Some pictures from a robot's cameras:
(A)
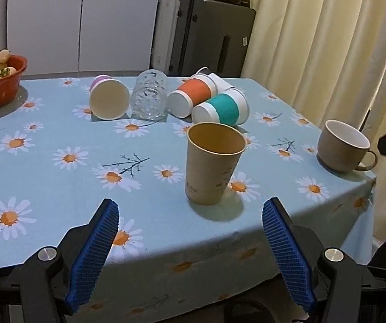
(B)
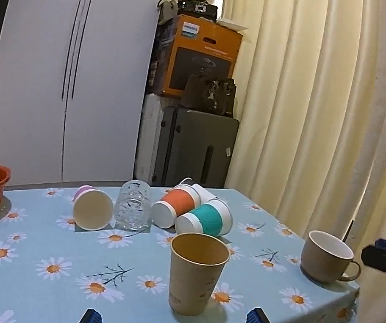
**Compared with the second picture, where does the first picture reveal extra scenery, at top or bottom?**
Bottom

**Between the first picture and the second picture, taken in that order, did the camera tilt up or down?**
Up

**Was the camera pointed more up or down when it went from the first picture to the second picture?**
Up

